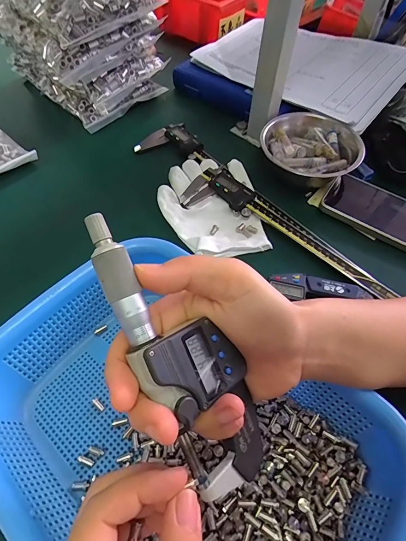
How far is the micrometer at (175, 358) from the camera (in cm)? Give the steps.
Edges: (98, 212), (248, 482)
True size ≈ 15.3 cm
Size in the image = √((248 − 98)² + (482 − 212)²) = 309 px
Focal length ≈ 330 px
Distance = focal length × true size ÷ size in the image = 330 × 15.3 ÷ 309 = 16.3 cm
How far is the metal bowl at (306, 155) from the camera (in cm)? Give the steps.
Edges: (261, 149), (365, 149)
True size ≈ 13.6 cm
Size in the image = 365 − 261 = 104 px
Distance = focal length × true size ÷ size in the image = 330 × 13.6 ÷ 104 = 43.2 cm
